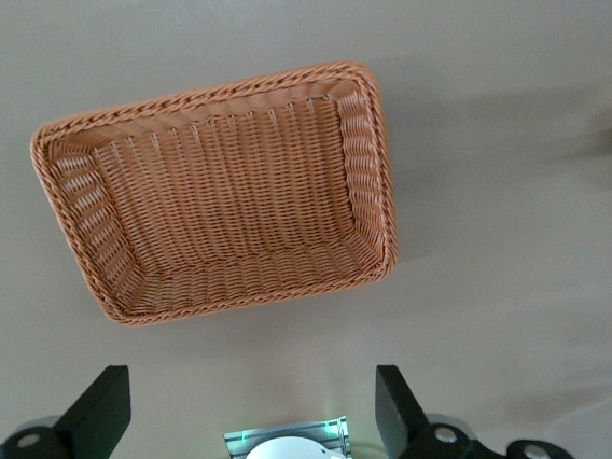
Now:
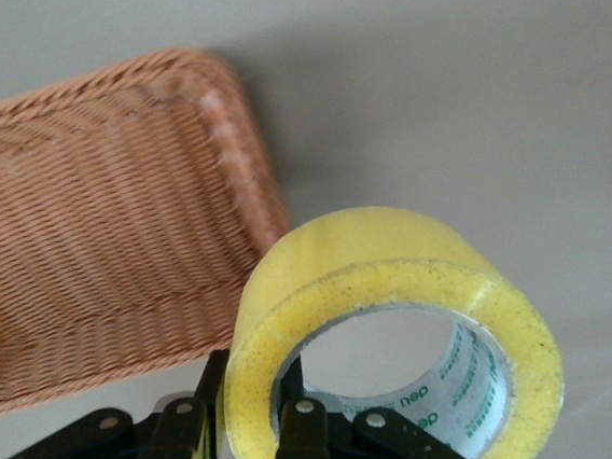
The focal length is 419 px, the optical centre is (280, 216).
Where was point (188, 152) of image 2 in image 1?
[322, 136]
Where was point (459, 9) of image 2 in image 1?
[526, 55]
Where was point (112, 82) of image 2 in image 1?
[301, 78]
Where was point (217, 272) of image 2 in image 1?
[323, 232]
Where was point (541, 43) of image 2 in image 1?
[583, 85]
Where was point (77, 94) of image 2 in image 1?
[276, 83]
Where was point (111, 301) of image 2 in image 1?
[237, 248]
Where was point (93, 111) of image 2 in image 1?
[272, 98]
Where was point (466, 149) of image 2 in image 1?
[521, 157]
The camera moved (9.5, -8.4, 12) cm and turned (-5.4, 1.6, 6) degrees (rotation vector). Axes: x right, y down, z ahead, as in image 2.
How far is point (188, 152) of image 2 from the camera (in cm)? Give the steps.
In image 1: (322, 136)
Lens distortion: small
With the camera's turn undone = (322, 136) rotated by (5.4, -1.6, -6) degrees = (300, 91)
Disparity in x = 300 − 188 = 112 px
Pixels from centre = 300 − 280 = 20 px
Depth = (focal length × move right − pixels from centre × move ahead) / disparity = (419 × 9.5 − 20 × 12) / 112 = (3980.5 − 240) / 112 = 3740.5 / 112 = 33.4 cm
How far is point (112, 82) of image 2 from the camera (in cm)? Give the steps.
In image 1: (301, 78)
Lens distortion: small
With the camera's turn undone = (301, 78) rotated by (5.4, -1.6, -6) degrees = (273, 32)
Disparity in x = 273 − 112 = 161 px
Pixels from centre = 273 − 280 = -7 px
Depth = (focal length × move right − pixels from centre × move ahead) / disparity = (419 × 9.5 − (-7) × 12) / 161 = (3980.5 − (-84)) / 161 = 4064.5 / 161 = 25.2 cm
